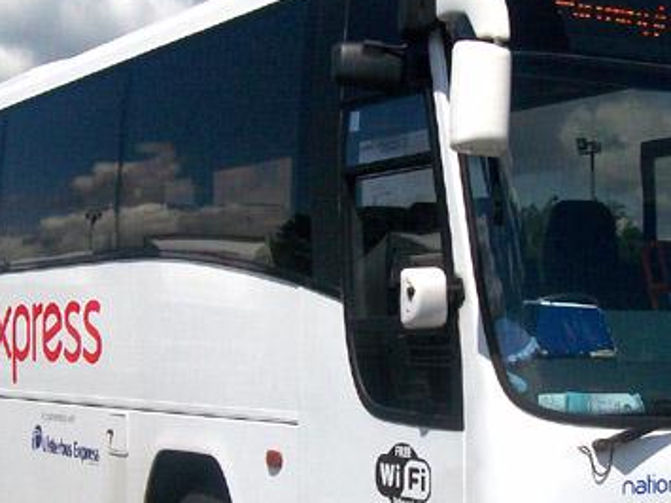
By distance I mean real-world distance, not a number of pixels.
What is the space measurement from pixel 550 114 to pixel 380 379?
1.21 m

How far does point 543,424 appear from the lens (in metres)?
5.41

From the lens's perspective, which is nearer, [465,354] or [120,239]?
[465,354]

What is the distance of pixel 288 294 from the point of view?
22.0 feet

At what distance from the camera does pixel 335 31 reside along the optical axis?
6594 mm

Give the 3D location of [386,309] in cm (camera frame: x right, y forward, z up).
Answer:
(20, 606, -22)

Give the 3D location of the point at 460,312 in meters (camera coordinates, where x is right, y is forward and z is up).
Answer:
(0.45, 5.60, -0.22)

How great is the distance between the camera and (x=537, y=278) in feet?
18.7

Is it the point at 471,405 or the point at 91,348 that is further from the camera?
the point at 91,348

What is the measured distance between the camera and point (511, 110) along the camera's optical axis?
19.3 ft

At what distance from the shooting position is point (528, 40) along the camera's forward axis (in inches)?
233

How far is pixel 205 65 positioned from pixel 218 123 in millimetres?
387

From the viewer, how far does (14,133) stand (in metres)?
10.2

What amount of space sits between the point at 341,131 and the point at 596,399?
1654 mm

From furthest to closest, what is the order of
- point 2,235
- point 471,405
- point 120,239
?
1. point 2,235
2. point 120,239
3. point 471,405

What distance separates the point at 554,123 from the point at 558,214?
37 cm

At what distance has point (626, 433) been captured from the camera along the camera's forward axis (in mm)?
5445

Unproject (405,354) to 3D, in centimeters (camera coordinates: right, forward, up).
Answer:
(26, 590, -39)

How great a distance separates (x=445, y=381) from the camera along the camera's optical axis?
5.68m

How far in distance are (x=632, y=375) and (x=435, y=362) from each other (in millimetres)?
716

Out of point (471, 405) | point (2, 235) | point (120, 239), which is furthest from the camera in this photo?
point (2, 235)

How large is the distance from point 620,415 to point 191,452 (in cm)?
265

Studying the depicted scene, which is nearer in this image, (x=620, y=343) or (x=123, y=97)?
(x=620, y=343)
